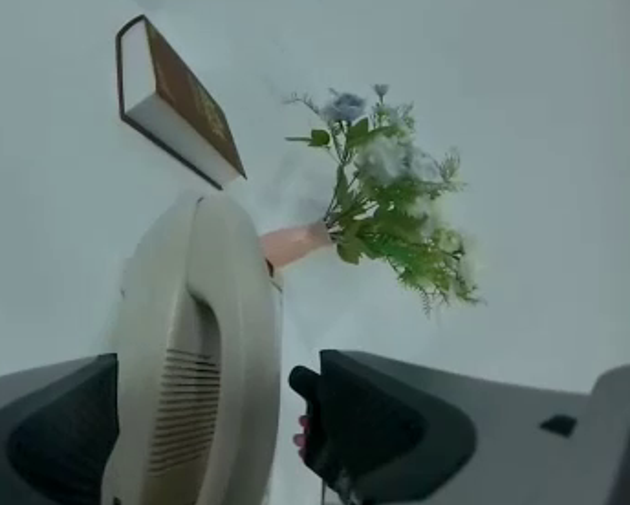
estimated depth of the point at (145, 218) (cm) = 18.6
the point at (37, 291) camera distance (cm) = 8.2
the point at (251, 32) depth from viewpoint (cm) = 40.8
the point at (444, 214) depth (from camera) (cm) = 37.2
